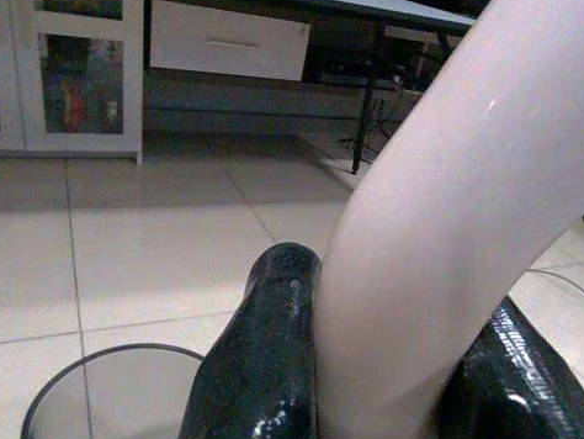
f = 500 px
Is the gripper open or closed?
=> The gripper is at least partly open, with its two black fingers apart and a smooth pale object between them.
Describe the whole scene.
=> Two shiny black gripper fingers are in the foreground with a smooth, pale, curved object between them, above a light tiled floor. A white cabinet with glass panels, a white drawer and a desk with dark legs and cables stand in the background. A round, dark-rimmed shape is partly visible at the lower left.
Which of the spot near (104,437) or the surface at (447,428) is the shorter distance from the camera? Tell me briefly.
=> The surface at (447,428).
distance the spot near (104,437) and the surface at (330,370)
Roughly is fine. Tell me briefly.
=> Roughly 27in.
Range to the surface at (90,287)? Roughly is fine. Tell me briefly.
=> The surface at (90,287) sits about 40in away.
